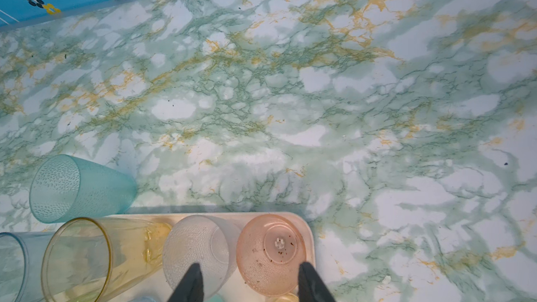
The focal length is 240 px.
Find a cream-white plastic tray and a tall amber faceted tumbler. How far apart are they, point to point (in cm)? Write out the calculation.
Cream-white plastic tray: at (243, 300), depth ≈ 31.7 cm
Tall amber faceted tumbler: at (75, 285), depth ≈ 25.4 cm
Offset in the image plane ≈ 18.4 cm
Depth offset = 31.7 − 25.4 = 6.3 cm
Distance = √(offset in the image plane² + depth offset²) = √(18.4² + 6.3²) = 19.4 cm
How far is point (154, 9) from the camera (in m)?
0.50
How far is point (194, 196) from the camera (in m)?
0.37
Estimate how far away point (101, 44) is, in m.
0.51
